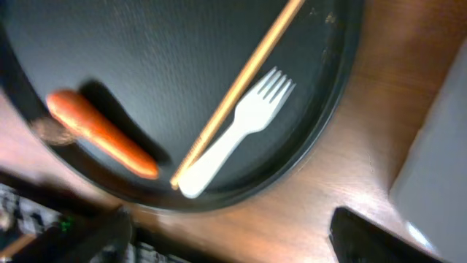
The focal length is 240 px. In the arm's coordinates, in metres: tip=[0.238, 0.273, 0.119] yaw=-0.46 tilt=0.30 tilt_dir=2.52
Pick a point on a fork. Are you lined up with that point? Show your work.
Fork: pixel (260, 104)
Spot straight below the gripper: (273, 120)
Gap right in the picture ~ -0.012 m
Gap up in the picture ~ 0.014 m
Picture right, in the arm's axes = (cos(yaw), sin(yaw)) = (cos(-0.46), sin(-0.46)) = (0.896, -0.444)
Picture up, in the arm's axes = (-sin(yaw), cos(yaw)) = (0.444, 0.896)
Move = gap right * picture right + gap up * picture up = -0.012 * (0.896, -0.444) + 0.014 * (0.444, 0.896) = (-0.005, 0.018) m
Goal = tip + move = (0.238, 0.273) + (-0.005, 0.018) = (0.233, 0.291) m
Length of the move = sqrt((-0.005)**2 + 0.018**2) = 0.019 m
Lined up (within 0.02 m)? 0.019 < 0.02, so yes
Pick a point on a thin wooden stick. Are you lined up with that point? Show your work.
Thin wooden stick: pixel (282, 21)
Spot straight below the gripper: (273, 120)
Gap right in the picture ~ 0.002 m
Gap up in the picture ~ 0.078 m
Picture right, in the arm's axes = (cos(yaw), sin(yaw)) = (cos(-0.46), sin(-0.46)) = (0.896, -0.444)
Picture up, in the arm's axes = (-sin(yaw), cos(yaw)) = (0.444, 0.896)
Move = gap right * picture right + gap up * picture up = 0.002 * (0.896, -0.444) + 0.078 * (0.444, 0.896) = (0.036, 0.069) m
Goal = tip + move = (0.238, 0.273) + (0.036, 0.069) = (0.274, 0.342) m
Length of the move = sqrt(0.036**2 + 0.069**2) = 0.078 m
Lined up (within 0.02 m)? 0.078 >= 0.02, so no
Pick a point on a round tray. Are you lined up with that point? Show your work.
Round tray: pixel (151, 55)
Spot straight below the gripper: (273, 120)
Gap right in the picture ~ -0.115 m
Gap up in the picture ~ 0.051 m
Picture right, in the arm's axes = (cos(yaw), sin(yaw)) = (cos(-0.46), sin(-0.46)) = (0.896, -0.444)
Picture up, in the arm's axes = (-sin(yaw), cos(yaw)) = (0.444, 0.896)
Move = gap right * picture right + gap up * picture up = -0.115 * (0.896, -0.444) + 0.051 * (0.444, 0.896) = (-0.080, 0.097) m
Goal = tip + move = (0.238, 0.273) + (-0.080, 0.097) = (0.158, 0.370) m
Length of the move = sqrt((-0.080)**2 + 0.097**2) = 0.126 m
Lined up (within 0.02 m)? 0.126 >= 0.02, so no
